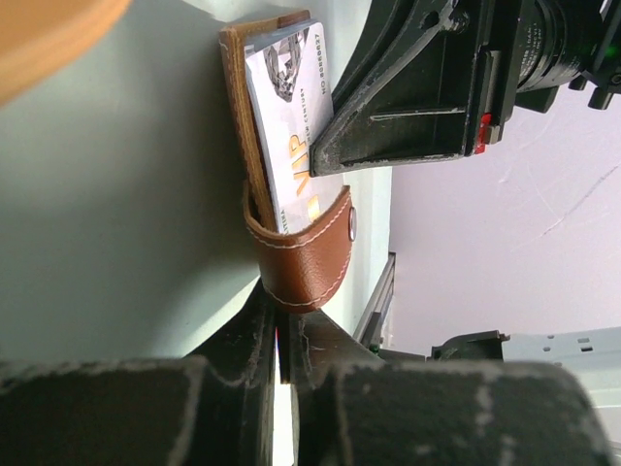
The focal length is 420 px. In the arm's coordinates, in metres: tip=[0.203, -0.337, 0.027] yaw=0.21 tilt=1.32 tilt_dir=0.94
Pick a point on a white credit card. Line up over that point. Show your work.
White credit card: at (291, 107)
Where the gripper would land: (227, 278)
Error right in the picture: about 0.021 m
Error up in the picture: about 0.063 m
Picture right, in the arm's axes = (cos(yaw), sin(yaw)) = (cos(0.21), sin(0.21)) = (0.978, 0.208)
Picture up, in the arm's axes = (-sin(yaw), cos(yaw)) = (-0.208, 0.978)
Move = error right * picture right + error up * picture up = 0.021 * (0.978, 0.208) + 0.063 * (-0.208, 0.978) = (0.007, 0.066) m
New position = tip + move = (0.203, -0.337) + (0.007, 0.066) = (0.210, -0.271) m
Length of the move = sqrt(0.007^2 + 0.066^2) = 0.066 m
Already lined up (within 0.02 m)? 0.066 >= 0.02, so no
